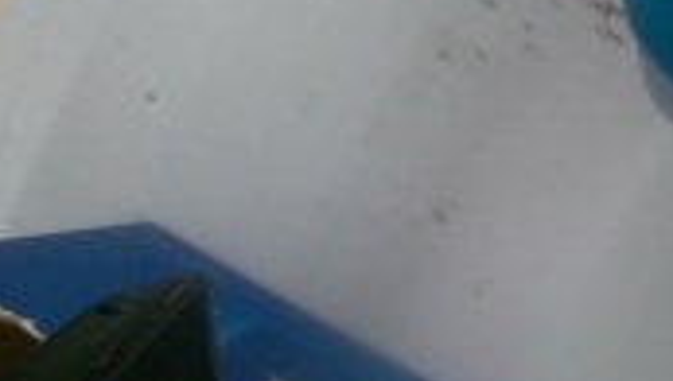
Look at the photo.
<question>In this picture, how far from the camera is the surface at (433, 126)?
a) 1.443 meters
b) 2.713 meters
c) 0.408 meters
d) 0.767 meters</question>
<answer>c</answer>
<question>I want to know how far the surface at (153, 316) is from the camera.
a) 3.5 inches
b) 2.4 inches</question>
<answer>a</answer>
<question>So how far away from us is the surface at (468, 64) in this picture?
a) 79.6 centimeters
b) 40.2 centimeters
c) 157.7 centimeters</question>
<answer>b</answer>
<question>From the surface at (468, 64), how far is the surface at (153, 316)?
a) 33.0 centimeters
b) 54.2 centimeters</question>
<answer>a</answer>
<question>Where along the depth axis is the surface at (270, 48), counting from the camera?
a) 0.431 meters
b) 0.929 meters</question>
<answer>a</answer>
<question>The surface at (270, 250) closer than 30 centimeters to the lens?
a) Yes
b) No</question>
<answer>b</answer>
